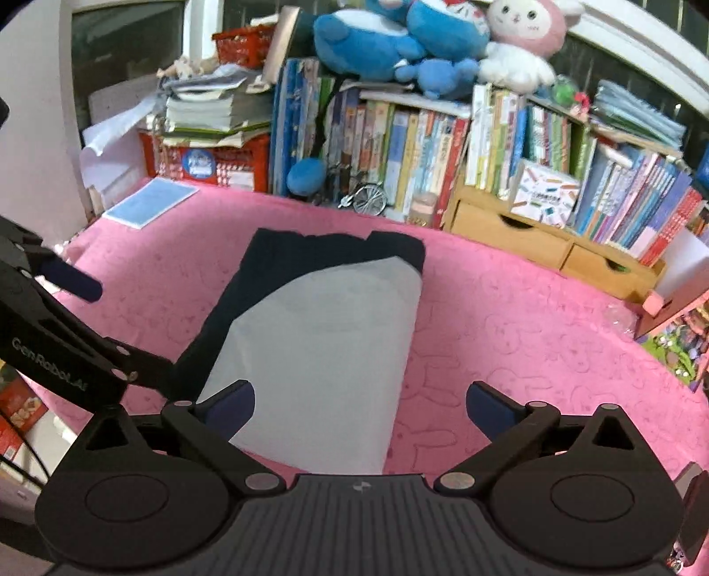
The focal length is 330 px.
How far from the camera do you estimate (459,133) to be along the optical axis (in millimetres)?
496

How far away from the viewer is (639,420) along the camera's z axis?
0.318 meters

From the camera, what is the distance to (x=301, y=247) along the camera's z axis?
401mm

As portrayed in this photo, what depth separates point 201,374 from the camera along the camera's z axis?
292 millimetres

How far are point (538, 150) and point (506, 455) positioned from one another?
61.7cm

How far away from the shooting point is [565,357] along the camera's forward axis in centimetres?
40.0

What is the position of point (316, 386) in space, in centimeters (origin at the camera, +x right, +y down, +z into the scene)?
(-3.7, 9.3, 30.7)

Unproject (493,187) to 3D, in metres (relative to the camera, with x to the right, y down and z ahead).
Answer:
(0.265, -0.196, 0.582)

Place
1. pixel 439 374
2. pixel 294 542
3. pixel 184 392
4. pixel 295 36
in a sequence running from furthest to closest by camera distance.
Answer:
pixel 295 36, pixel 439 374, pixel 184 392, pixel 294 542

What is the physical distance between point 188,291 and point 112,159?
17.73 inches

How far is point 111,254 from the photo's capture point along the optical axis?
46.3cm

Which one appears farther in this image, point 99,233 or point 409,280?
point 99,233

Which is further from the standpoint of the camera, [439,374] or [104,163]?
[104,163]

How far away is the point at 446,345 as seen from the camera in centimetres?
39.8

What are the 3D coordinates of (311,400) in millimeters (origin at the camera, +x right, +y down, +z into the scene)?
(-41, 105, 299)

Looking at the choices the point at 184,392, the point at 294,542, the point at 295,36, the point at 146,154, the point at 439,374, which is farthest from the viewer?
the point at 146,154

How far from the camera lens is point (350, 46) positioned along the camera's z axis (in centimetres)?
45.0

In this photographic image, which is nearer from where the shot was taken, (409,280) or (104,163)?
(409,280)

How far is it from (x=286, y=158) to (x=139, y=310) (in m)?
0.382

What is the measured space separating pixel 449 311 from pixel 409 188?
280 mm

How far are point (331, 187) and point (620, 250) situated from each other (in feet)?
1.971

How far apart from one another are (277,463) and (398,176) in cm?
52.7

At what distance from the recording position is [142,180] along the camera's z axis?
2.167 ft
